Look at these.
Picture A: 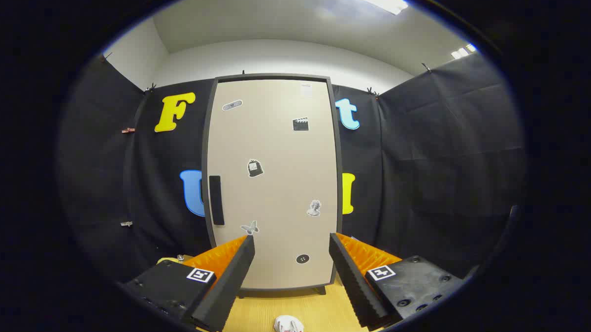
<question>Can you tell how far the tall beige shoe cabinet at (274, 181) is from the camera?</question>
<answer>0.384 meters</answer>
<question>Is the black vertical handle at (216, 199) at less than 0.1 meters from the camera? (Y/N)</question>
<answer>N</answer>
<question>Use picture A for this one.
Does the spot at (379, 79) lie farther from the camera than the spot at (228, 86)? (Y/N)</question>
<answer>Y</answer>
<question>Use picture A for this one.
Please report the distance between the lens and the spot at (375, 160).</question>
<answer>1.055 meters</answer>
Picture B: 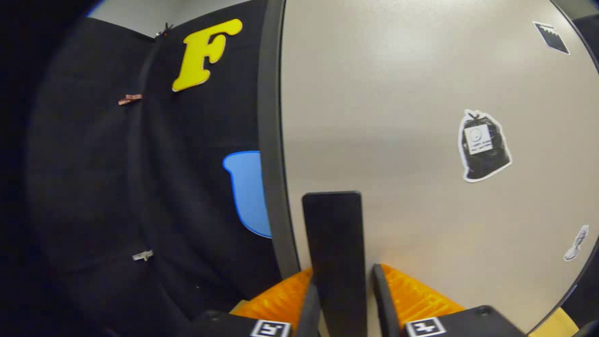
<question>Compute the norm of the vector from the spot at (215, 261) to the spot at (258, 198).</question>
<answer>0.371 meters</answer>
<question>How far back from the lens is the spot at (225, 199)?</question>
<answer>0.724 meters</answer>
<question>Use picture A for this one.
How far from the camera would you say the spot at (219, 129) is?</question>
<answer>0.365 meters</answer>
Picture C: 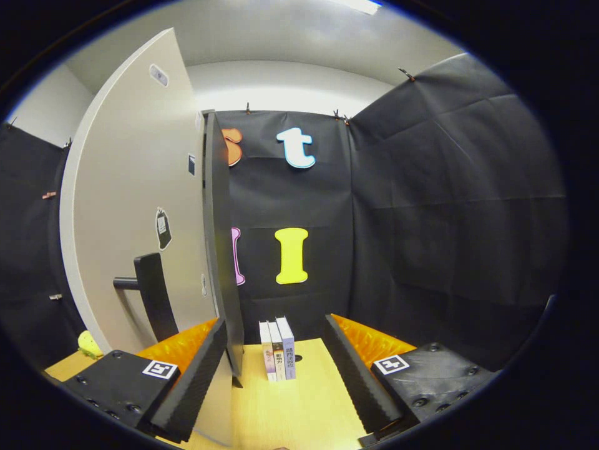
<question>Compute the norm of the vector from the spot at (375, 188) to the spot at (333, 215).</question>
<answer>0.272 meters</answer>
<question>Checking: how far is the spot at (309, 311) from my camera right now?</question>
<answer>1.015 meters</answer>
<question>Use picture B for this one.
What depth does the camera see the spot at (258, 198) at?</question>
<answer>0.677 meters</answer>
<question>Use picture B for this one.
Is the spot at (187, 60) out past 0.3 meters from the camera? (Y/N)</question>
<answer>Y</answer>
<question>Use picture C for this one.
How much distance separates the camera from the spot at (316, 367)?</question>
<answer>0.601 meters</answer>
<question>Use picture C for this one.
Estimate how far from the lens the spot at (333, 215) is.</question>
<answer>1.054 meters</answer>
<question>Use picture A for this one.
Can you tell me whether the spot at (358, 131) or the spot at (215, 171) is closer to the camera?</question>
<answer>the spot at (215, 171)</answer>
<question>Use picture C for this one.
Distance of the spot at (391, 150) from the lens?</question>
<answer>0.813 meters</answer>
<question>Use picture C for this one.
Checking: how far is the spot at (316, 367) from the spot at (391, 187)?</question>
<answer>0.920 meters</answer>
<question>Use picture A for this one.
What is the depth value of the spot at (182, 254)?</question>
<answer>0.666 meters</answer>
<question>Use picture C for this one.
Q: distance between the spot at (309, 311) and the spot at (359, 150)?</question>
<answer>1.044 meters</answer>
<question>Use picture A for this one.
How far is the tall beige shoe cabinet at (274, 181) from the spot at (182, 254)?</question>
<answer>0.922 meters</answer>
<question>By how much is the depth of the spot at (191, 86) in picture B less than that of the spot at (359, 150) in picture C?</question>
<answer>0.328 meters</answer>
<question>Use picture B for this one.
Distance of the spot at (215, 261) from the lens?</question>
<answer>0.751 meters</answer>
